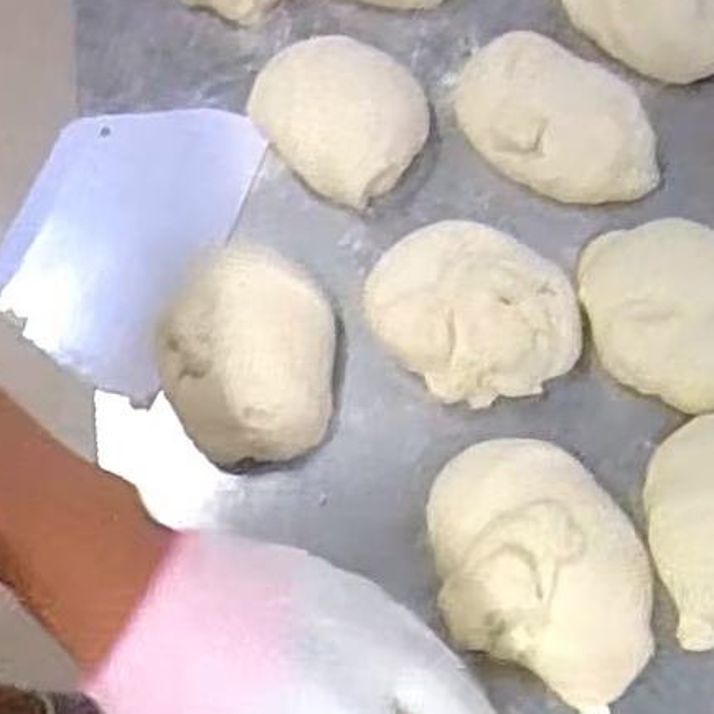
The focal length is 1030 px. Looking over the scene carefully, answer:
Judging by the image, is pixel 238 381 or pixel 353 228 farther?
pixel 353 228

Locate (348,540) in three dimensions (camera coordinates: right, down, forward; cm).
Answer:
(-0.4, 9.5, 53.5)

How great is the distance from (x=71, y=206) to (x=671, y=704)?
450mm

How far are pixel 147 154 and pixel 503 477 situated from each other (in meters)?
0.309

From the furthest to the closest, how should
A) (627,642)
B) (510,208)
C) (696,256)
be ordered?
(510,208), (696,256), (627,642)

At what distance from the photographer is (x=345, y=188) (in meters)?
0.619

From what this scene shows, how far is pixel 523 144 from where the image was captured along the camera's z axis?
58.7cm

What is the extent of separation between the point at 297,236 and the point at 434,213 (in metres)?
0.084

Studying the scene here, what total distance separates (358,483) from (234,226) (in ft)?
0.615

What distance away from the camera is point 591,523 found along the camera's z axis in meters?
0.493

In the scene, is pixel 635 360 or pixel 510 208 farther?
pixel 510 208

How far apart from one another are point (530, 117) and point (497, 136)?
0.072 feet

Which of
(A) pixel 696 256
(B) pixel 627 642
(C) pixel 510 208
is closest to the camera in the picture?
(B) pixel 627 642

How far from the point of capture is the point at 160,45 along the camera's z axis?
685 mm

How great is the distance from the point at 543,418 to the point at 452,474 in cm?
6.5

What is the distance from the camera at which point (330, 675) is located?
15.24 inches

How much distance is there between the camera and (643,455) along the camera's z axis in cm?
53.2

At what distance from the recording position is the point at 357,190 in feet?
2.026

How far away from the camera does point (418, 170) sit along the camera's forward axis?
24.43 inches

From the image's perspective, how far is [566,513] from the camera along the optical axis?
49.7 cm

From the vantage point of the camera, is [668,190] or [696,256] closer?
[696,256]

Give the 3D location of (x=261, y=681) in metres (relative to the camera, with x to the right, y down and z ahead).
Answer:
(-0.035, 0.120, 0.386)

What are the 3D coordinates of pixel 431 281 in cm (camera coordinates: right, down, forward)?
(4.1, -4.2, 56.0)
